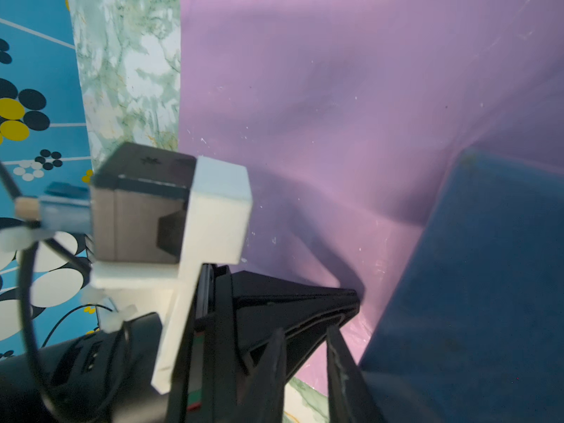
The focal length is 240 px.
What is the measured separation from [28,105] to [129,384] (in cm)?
47.1

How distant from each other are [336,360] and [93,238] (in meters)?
0.09

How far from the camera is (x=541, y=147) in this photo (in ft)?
0.28

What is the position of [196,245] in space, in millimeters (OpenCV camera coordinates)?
(-29, 11, 85)

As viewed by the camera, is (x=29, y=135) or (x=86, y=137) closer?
(x=29, y=135)

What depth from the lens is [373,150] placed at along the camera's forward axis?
0.13 metres

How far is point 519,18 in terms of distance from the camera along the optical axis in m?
0.08

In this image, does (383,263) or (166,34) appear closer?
(383,263)

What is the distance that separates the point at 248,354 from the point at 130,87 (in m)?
0.30

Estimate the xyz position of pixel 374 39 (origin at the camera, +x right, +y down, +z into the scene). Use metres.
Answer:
(0.048, -0.084, 0.116)

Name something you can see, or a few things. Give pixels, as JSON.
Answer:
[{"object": "box", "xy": [497, 293]}]

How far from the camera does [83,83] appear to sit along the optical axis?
1.175 feet

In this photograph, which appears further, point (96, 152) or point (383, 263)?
point (96, 152)

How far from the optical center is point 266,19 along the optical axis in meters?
0.15

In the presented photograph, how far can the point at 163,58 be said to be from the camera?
0.23 metres

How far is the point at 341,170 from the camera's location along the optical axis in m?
0.14

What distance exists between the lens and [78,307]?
0.57 metres

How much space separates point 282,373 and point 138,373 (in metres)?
0.08
